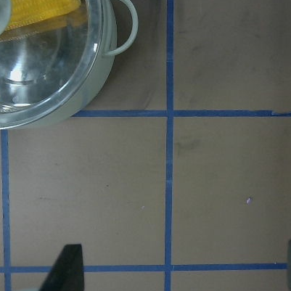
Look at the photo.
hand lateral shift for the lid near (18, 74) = left: 176 mm
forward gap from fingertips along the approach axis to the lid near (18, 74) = 243 mm
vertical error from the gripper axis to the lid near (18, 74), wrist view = up: 96 mm
